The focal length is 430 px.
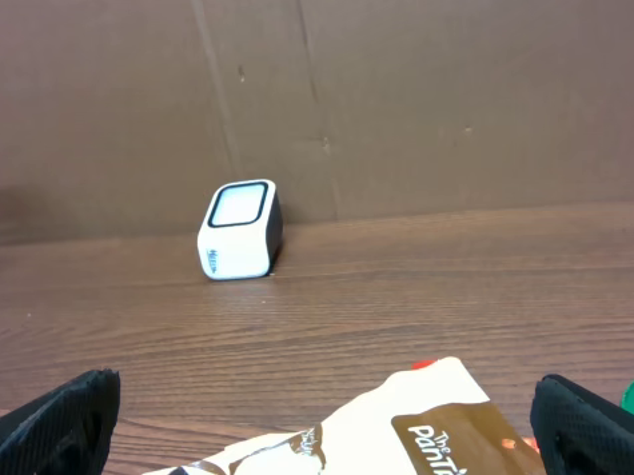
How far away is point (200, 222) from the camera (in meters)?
0.722

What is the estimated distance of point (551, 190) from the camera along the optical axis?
559mm

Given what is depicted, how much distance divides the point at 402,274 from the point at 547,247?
165 mm

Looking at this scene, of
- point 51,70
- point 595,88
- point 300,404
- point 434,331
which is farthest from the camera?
point 51,70

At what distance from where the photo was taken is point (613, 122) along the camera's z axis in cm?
50.7

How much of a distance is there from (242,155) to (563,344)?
0.484 meters

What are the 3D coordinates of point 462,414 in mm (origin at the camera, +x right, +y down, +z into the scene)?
(83, 101, 245)

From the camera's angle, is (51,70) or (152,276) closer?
(152,276)

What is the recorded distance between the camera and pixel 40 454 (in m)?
0.073

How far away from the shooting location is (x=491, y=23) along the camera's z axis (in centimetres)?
49.4

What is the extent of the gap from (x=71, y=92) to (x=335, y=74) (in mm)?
422

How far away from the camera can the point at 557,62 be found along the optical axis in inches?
19.48

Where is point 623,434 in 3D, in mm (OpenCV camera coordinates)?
(48, 31, 66)

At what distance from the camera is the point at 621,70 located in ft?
1.583

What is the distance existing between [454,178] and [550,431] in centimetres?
53.1

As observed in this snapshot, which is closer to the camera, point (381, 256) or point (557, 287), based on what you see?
point (557, 287)

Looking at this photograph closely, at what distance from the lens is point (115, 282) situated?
0.600 m

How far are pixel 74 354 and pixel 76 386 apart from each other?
0.440 metres

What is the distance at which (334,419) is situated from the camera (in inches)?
10.38

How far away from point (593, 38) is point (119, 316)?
0.632 metres

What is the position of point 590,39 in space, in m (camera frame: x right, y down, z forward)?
(0.310, -0.224, 0.477)

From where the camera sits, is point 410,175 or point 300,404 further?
point 410,175

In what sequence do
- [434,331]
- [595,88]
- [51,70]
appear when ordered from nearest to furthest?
[434,331] → [595,88] → [51,70]
